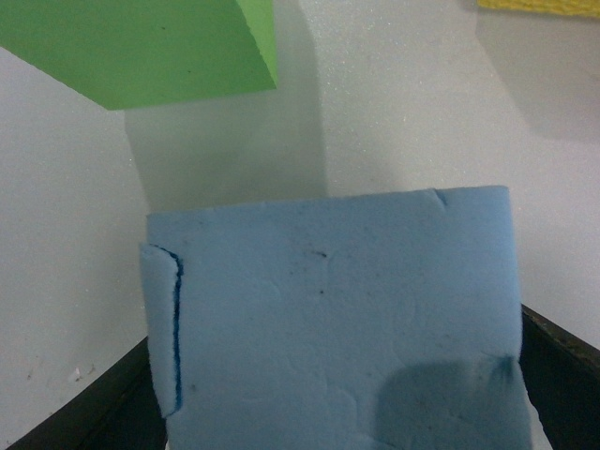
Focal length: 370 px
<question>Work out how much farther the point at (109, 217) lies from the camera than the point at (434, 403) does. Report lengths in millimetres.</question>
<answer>76</answer>
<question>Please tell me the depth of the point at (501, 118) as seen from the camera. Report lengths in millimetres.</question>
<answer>131</answer>
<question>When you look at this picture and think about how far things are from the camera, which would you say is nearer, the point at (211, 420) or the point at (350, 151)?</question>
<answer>point at (211, 420)</answer>
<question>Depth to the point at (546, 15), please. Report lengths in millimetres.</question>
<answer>131</answer>
